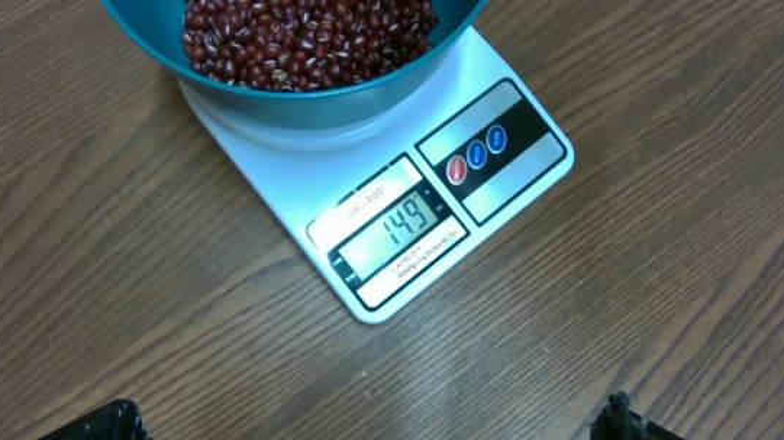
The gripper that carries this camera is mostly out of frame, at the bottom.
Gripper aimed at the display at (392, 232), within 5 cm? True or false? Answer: True.
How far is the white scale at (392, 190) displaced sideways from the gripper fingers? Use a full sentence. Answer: The side offset from the fingertips to the white scale at (392, 190) works out to 0.9 cm right.
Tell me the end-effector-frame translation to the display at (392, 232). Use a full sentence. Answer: Move the gripper 0.8 cm right, 2.1 cm down and 15.5 cm forward.
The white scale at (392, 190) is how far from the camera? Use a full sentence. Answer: The camera depth at the white scale at (392, 190) is 24.7 cm.
